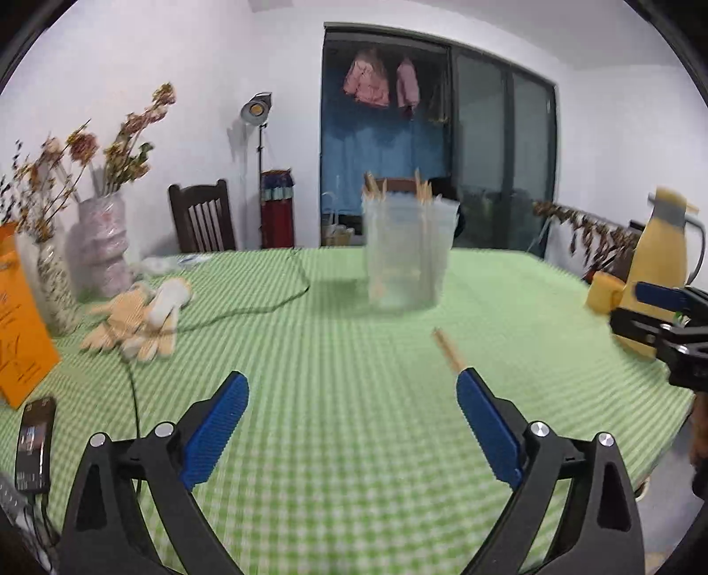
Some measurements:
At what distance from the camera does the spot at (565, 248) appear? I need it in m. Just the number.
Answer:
2.21
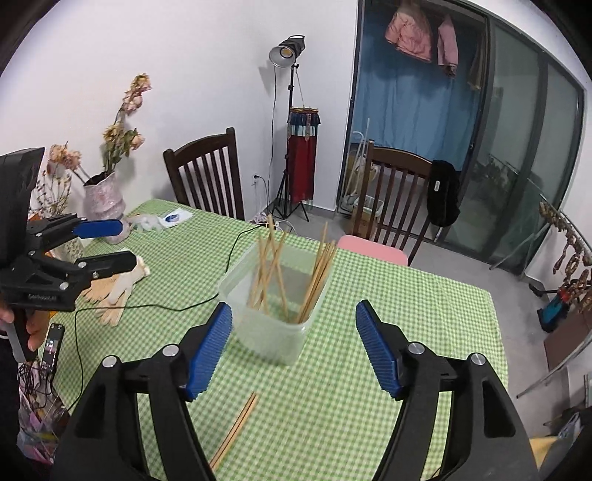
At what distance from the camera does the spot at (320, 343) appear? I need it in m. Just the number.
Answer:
0.42
